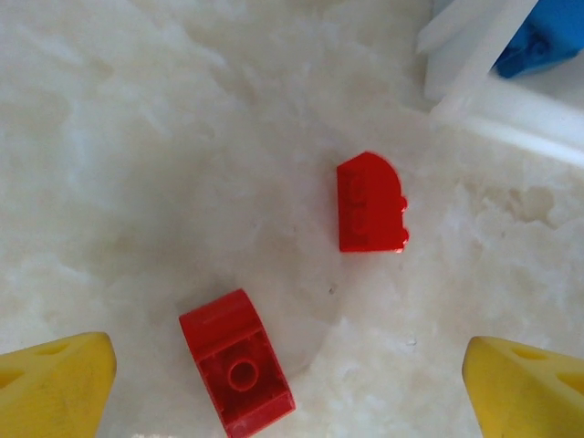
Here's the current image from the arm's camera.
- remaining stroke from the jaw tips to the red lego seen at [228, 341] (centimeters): 4.3
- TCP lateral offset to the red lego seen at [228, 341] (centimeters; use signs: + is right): -2.5
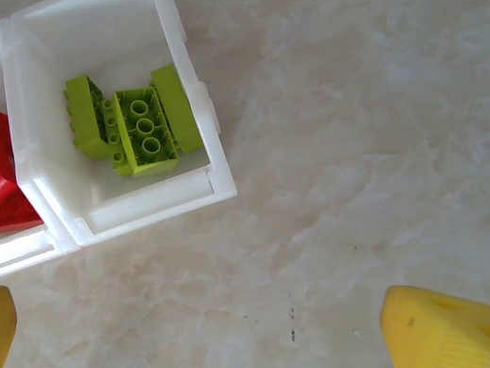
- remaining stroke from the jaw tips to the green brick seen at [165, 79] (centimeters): 22.5
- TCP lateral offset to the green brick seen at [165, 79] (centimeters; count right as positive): -2.4
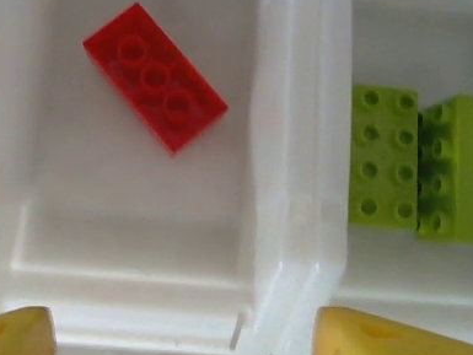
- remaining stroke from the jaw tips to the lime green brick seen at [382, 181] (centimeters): 11.3
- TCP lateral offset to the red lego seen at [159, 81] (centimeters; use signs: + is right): -1.0
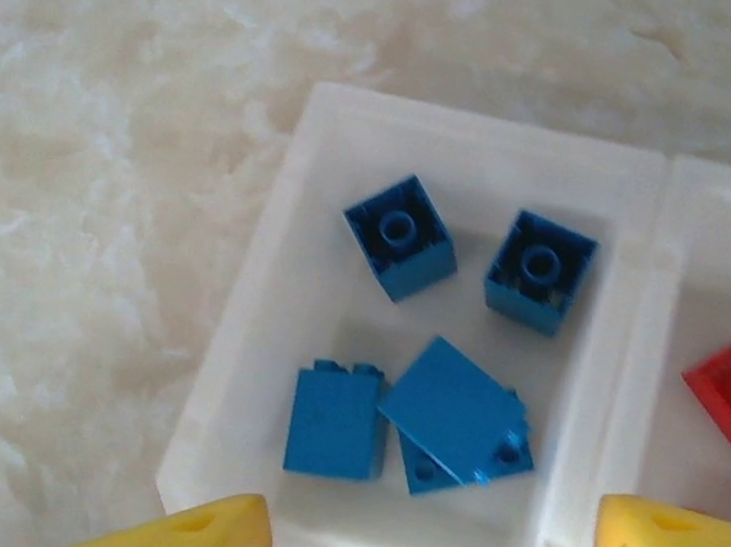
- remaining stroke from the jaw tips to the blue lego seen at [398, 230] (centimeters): 14.5
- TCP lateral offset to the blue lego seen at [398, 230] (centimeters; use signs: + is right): -1.2
